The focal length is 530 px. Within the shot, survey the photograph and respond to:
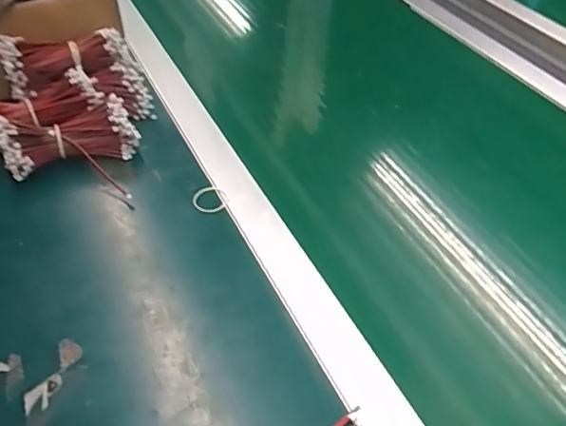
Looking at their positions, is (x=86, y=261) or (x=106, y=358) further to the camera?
(x=86, y=261)

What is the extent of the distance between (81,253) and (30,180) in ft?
0.353

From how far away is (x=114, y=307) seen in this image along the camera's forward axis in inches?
16.30

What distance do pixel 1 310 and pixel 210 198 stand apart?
19.6cm

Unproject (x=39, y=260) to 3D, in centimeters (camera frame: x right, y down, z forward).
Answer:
(-20.6, 4.0, 45.0)

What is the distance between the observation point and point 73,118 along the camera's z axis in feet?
1.722

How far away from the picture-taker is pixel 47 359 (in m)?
0.380

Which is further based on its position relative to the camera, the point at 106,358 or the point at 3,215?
the point at 3,215

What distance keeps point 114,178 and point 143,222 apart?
0.070 metres

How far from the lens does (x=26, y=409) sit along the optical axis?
35.5cm

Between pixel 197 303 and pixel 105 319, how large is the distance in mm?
69

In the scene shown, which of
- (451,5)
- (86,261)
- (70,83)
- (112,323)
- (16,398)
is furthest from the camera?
(451,5)

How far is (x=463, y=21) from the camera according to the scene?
0.884 meters

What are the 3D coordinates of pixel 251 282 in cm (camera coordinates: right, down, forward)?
(-2.5, 5.5, 42.2)

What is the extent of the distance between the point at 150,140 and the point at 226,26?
1320 mm

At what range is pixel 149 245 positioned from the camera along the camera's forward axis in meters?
0.461

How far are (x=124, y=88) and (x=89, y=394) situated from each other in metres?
0.335

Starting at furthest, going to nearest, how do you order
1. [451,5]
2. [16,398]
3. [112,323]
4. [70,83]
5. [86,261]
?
[451,5] → [70,83] → [86,261] → [112,323] → [16,398]

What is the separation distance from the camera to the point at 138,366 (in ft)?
1.243

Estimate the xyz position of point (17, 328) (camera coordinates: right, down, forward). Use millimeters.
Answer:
(-197, 86, 395)

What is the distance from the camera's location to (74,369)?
376 mm

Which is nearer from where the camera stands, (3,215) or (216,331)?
(216,331)

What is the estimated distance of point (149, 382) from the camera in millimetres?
371
